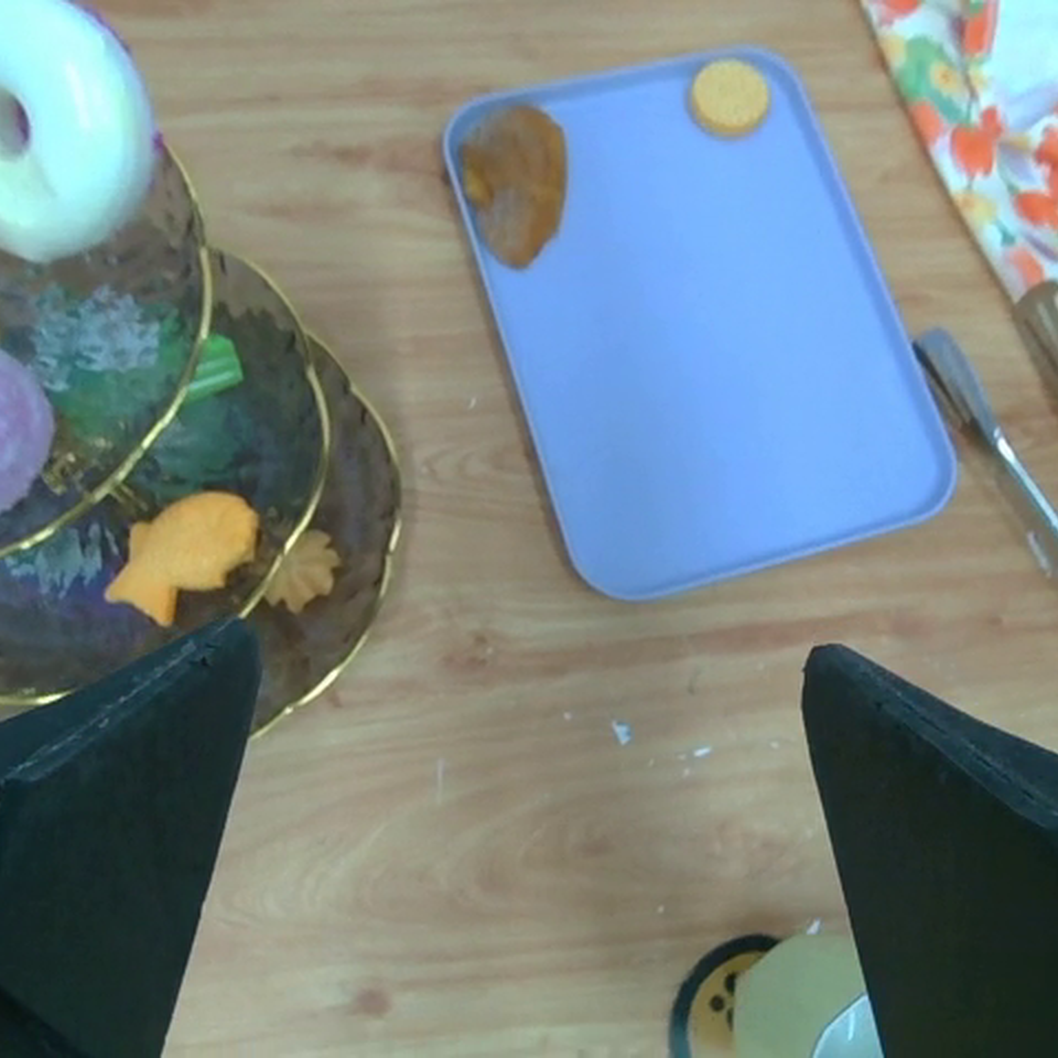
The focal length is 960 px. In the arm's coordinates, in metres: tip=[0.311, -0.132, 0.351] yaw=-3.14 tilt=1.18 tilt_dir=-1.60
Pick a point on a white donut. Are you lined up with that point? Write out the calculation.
White donut: at (38, 177)
Where the gripper would land if lowered vertically: (480, 784)
Offset right in the image ≈ -0.128 m
Offset up in the image ≈ 0.135 m
Image right, in the arm's axes = (cos(yaw), sin(yaw)) = (cos(-3.14), sin(-3.14)) = (-1.000, -0.002)
Image up, in the arm's axes = (-sin(yaw), cos(yaw)) = (0.002, -1.000)
Move = offset right * image right + offset up * image up = -0.128 * (-1.000, -0.002) + 0.135 * (0.002, -1.000) = (0.128, -0.135) m
Target = tip + move = (0.311, -0.132) + (0.128, -0.135) = (0.439, -0.267) m
Distance to move = sqrt(0.128^2 + (-0.135)^2) = 0.186 m
Lined up (within 0.02 m)? 0.186 >= 0.02, so no
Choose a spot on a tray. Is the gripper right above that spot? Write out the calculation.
Tray: at (739, 435)
Where the gripper would land if lowered vertically: (480, 784)
Offset right in the image ≈ 0.133 m
Offset up in the image ≈ 0.189 m
Image right, in the arm's axes = (cos(yaw), sin(yaw)) = (cos(-3.14), sin(-3.14)) = (-1.000, -0.002)
Image up, in the arm's axes = (-sin(yaw), cos(yaw)) = (0.002, -1.000)
Move = offset right * image right + offset up * image up = 0.133 * (-1.000, -0.002) + 0.189 * (0.002, -1.000) = (-0.133, -0.189) m
Target = tip + move = (0.311, -0.132) + (-0.133, -0.189) = (0.178, -0.321) m
Distance to move = sqrt((-0.133)^2 + (-0.189)^2) = 0.231 m
Lined up (within 0.02 m)? 0.231 >= 0.02, so no
